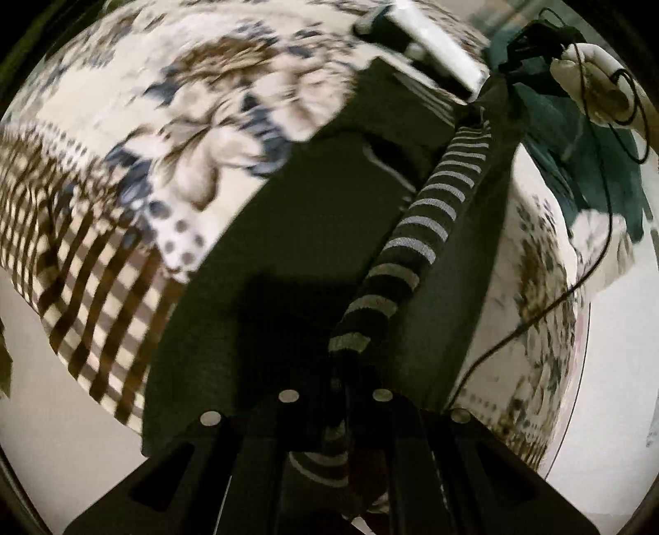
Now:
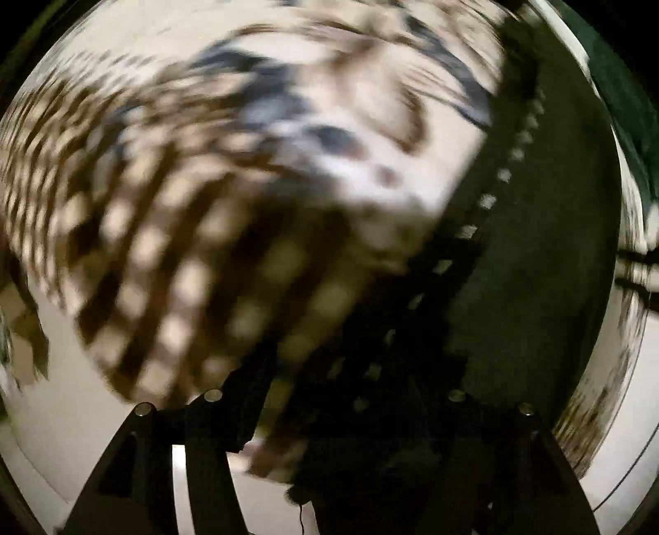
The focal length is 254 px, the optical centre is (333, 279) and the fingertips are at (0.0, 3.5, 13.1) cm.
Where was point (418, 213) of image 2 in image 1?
[199, 244]
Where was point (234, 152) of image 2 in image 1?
[112, 219]
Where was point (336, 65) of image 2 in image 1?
[175, 155]
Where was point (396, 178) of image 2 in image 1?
[187, 225]
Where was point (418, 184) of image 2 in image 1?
[201, 227]
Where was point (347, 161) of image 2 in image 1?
[159, 220]
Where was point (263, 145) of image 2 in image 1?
[126, 214]
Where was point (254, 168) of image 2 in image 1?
[120, 229]
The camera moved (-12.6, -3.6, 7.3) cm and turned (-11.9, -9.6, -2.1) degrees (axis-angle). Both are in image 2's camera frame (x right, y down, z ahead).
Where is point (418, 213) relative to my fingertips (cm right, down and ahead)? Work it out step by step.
Match in image 1: (199, 244)
Lens distortion: too large to triangulate
Depth ~ 12.5 cm
Right of the camera ~ 4.5 cm
Down from the camera ~ -3.5 cm
From the fingertips = (right, down, depth) - fingertips = (4.5, -3.5, 12.5) - (0.0, 3.5, 13.1) = (4.5, -7.0, -0.6) cm
Is that point where the fingertips would close? no
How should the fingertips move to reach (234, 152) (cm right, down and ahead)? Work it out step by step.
Match in image 1: (112, 219)
Lens distortion: too large to triangulate
Depth ~ 11.2 cm
Right of the camera ~ -5.1 cm
Down from the camera ~ -6.5 cm
From the fingertips = (right, down, depth) - fingertips = (-5.1, -6.5, 11.2) - (0.0, 3.5, 13.1) = (-5.1, -10.0, -1.9) cm
Is that point where the fingertips would close? no
